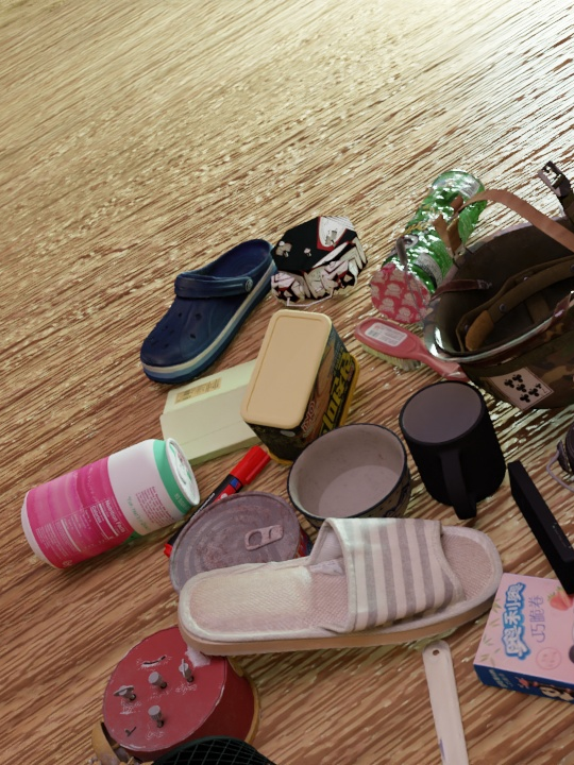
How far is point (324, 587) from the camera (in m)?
0.776
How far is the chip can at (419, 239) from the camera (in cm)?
110.9
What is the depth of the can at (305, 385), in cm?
97.4
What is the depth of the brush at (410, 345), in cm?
103.0
